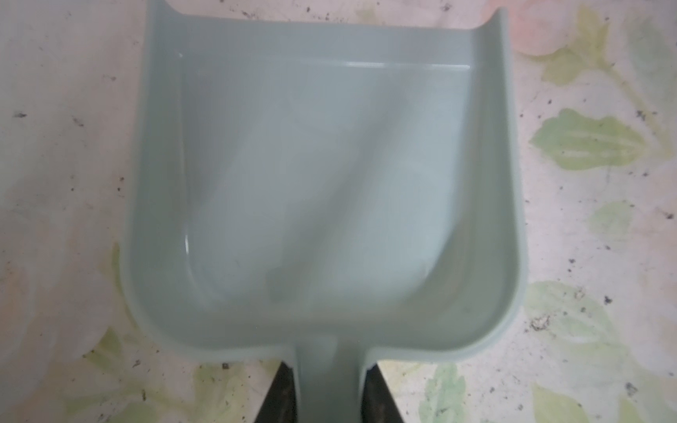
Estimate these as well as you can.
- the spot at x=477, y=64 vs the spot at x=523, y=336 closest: the spot at x=477, y=64
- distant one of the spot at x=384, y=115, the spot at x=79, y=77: the spot at x=79, y=77
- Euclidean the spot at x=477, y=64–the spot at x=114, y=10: 0.177 metres
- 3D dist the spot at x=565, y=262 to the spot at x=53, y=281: 0.252 metres
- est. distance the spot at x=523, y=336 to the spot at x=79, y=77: 0.251 metres
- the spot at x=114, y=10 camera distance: 0.131 metres
